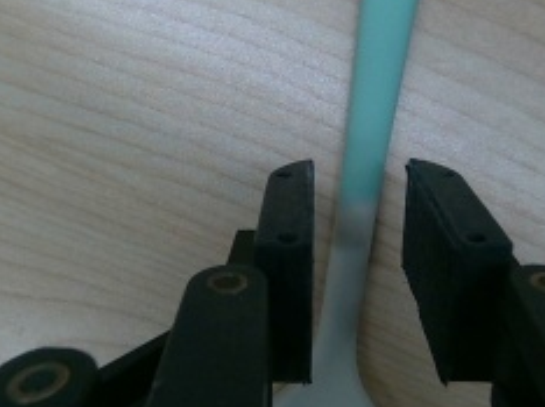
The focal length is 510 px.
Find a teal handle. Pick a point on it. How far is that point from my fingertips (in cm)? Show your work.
Where the fingertips would meet: at (358, 198), depth ≈ 11.2 cm
Teal handle: at (390, 10), depth ≈ 11.8 cm
Forward = object depth - fingertip depth = 11.8 - 11.2 = 0.6 cm
Right of the fingertips ≈ 0.8 cm
Down from the fingertips ≈ -4.4 cm
Straight-line distance = √(forward² + right² + down²) = √(0.6² + 0.8² + (-4.4)²) = 4.5 cm
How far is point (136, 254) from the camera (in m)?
0.12
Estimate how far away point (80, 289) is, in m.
0.12
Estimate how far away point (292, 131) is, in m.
0.12
